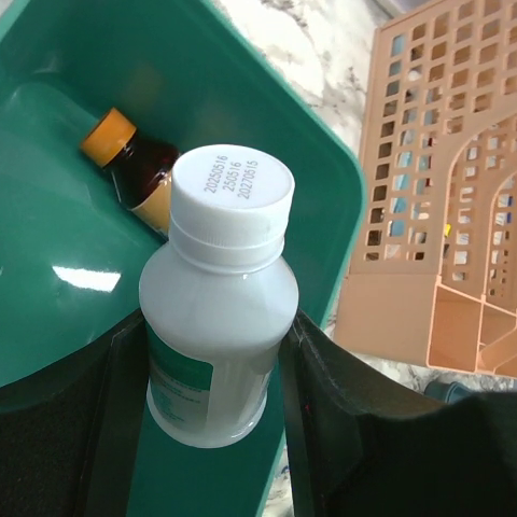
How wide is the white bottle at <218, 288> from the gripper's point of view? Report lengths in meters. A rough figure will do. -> 0.04 meters
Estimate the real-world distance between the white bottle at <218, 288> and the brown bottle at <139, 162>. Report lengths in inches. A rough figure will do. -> 6 inches
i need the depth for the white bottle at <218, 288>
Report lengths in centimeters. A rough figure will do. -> 10 centimeters
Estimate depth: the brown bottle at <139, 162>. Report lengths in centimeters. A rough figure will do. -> 22 centimeters
